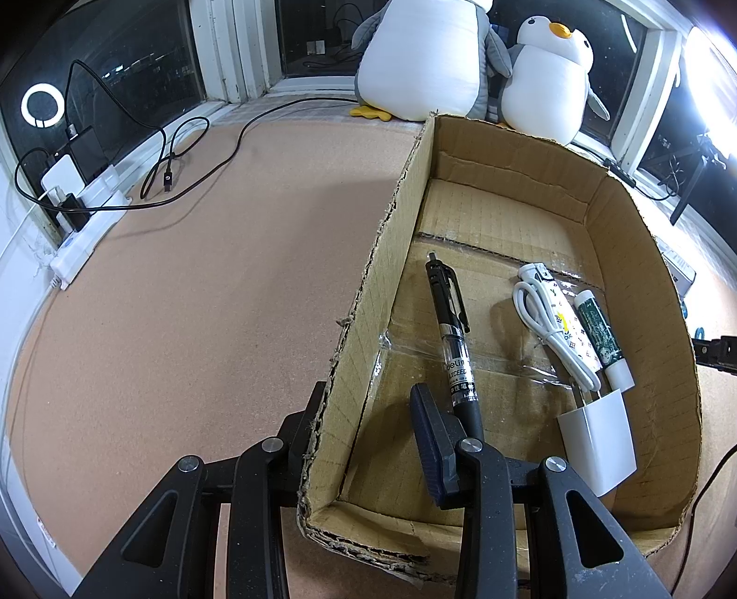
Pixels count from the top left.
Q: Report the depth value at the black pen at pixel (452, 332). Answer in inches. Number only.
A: 5.3
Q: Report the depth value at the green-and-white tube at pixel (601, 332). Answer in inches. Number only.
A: 5.1
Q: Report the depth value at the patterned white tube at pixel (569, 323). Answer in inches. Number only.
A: 5.4
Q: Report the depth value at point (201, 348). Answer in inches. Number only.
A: 5.7
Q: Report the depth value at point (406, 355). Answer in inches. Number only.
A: 5.5
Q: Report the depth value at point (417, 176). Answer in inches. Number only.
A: 6.3
